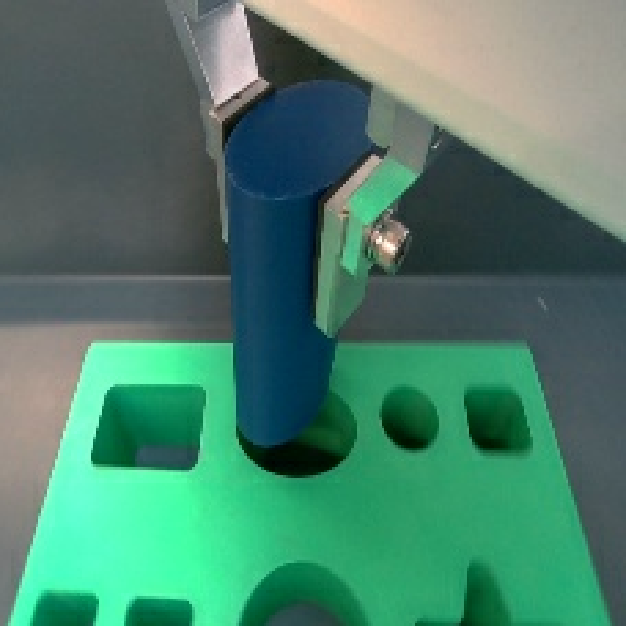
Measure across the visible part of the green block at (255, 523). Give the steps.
Real size ≈ 22.8 cm
Edges: (39, 523), (577, 523)
Apparent size = 577 − 39 = 538 px
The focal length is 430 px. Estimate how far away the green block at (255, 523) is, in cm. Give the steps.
Distance from the camera = focal length × real size / apparent size = 430 × 22.8 / 538 = 18.2 cm
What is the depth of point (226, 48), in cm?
12.2
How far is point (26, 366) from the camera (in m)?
0.293
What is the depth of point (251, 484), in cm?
19.0
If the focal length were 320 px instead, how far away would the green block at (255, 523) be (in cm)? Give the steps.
Distance from the camera = focal length × real size / apparent size = 320 × 22.8 / 538 = 13.6 cm
